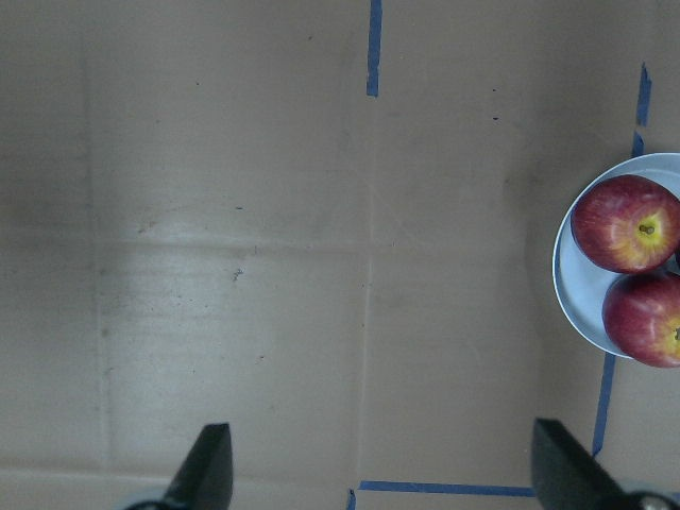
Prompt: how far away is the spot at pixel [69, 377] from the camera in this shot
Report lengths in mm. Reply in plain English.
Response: The spot at pixel [69, 377] appears at a camera distance of 471 mm.

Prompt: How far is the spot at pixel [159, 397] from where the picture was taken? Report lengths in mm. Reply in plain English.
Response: From the lens, the spot at pixel [159, 397] is about 474 mm away.

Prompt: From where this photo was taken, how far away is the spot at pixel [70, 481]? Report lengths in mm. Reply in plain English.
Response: The distance between the lens and the spot at pixel [70, 481] is 490 mm.

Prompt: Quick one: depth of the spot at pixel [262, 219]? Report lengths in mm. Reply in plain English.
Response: Measured from the camera, the spot at pixel [262, 219] is 446 mm away.

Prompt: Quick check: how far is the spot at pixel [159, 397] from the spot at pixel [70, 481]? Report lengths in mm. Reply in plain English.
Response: The distance of the spot at pixel [159, 397] from the spot at pixel [70, 481] is about 133 mm.

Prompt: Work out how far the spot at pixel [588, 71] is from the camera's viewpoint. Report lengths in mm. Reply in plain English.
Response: In camera coordinates, the spot at pixel [588, 71] has a depth of 423 mm.

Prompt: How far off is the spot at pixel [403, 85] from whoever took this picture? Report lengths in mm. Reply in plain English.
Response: From the viewpoint of this photo, the spot at pixel [403, 85] is 426 mm away.

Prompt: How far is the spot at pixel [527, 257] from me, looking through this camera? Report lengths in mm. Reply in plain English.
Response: From where the picture was taken, the spot at pixel [527, 257] is about 450 mm away.

